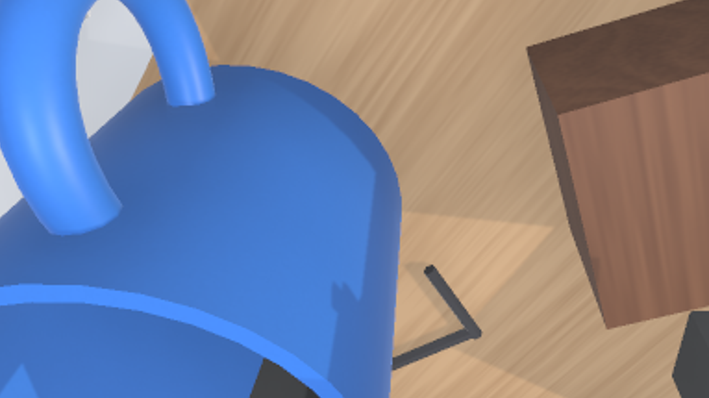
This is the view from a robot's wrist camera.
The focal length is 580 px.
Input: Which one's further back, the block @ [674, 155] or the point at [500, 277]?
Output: The point at [500, 277], by depth.
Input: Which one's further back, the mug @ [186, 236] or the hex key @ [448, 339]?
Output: The hex key, by depth.
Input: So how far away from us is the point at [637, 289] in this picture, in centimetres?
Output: Depth: 12.1 centimetres.
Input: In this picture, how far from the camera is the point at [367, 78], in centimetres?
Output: That's 14.3 centimetres.
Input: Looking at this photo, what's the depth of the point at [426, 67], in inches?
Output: That's 5.5 inches.
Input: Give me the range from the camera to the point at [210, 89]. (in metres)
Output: Maybe 0.127 metres.
